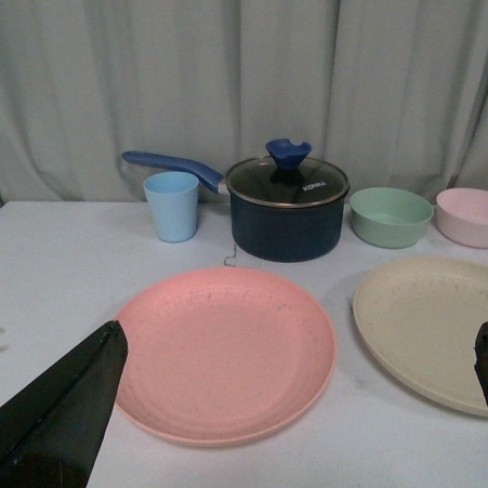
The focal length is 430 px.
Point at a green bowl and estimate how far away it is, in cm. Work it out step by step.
Pixel: (399, 227)
Endpoints: (352, 218), (431, 218)
Size in pixels = 431 - 352 = 79 px
Physical size ~ 11.0 cm
Depth = focal length * physical size / size in pixels = 430 * 11.0 / 79 = 59.9 cm
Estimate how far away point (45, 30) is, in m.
0.554
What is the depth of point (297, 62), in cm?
57.9
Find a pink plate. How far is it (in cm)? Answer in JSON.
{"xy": [232, 357], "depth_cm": 43.2}
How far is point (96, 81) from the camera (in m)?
0.593
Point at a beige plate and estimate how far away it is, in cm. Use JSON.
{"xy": [421, 308], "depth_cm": 49.2}
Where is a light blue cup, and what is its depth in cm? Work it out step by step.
Pixel: (171, 190)
Endpoints: (171, 171), (171, 241)
Size in pixels = 241 - 171 = 70 px
Physical size ~ 10.3 cm
Depth = focal length * physical size / size in pixels = 430 * 10.3 / 70 = 63.3 cm
